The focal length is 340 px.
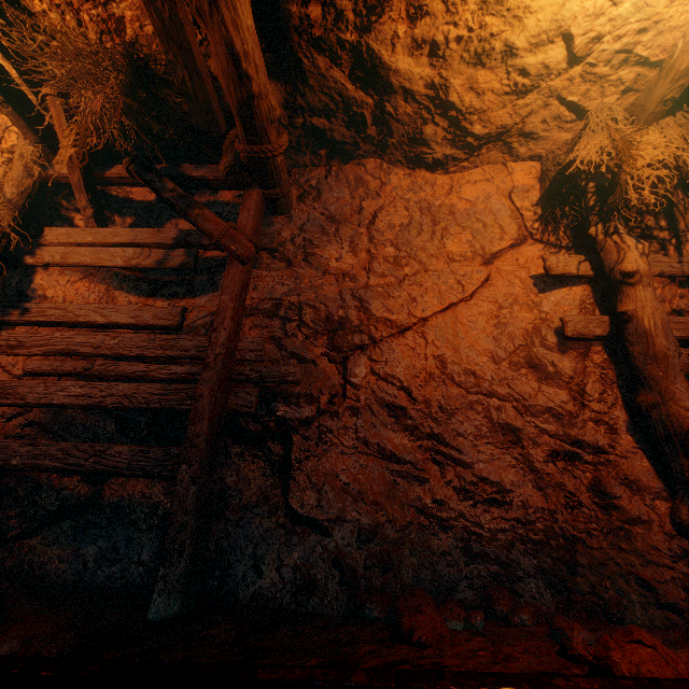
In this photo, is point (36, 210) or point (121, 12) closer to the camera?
point (121, 12)

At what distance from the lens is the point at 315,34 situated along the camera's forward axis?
3010 mm

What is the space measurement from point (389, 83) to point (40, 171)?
3942mm

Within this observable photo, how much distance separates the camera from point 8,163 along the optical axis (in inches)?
146

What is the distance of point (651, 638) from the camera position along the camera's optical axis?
3.73 ft

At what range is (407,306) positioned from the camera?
3609 mm

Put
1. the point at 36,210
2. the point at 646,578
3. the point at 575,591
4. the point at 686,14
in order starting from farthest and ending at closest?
the point at 36,210 > the point at 686,14 > the point at 575,591 > the point at 646,578

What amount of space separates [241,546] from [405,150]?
14.4 ft

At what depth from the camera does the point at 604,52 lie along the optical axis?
10.3 ft

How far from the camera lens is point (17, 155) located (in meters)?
3.71

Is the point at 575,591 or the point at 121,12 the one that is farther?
the point at 121,12

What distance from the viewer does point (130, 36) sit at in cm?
317

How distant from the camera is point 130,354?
10.6ft

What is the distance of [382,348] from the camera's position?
134 inches

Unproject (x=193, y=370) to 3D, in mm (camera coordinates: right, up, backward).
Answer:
(-1376, -240, -3135)

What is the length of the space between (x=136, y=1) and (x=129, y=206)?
2.13 m

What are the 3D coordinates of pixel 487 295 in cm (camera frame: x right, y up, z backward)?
(156, 54, -378)

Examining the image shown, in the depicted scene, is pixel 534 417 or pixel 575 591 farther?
pixel 534 417

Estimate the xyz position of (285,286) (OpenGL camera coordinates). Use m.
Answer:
(-0.64, 0.63, -3.77)

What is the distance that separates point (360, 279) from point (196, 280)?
1910 mm

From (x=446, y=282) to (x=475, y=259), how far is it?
0.47 metres

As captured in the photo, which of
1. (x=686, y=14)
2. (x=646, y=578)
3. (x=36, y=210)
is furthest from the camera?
(x=36, y=210)

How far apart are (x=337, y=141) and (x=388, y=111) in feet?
2.25
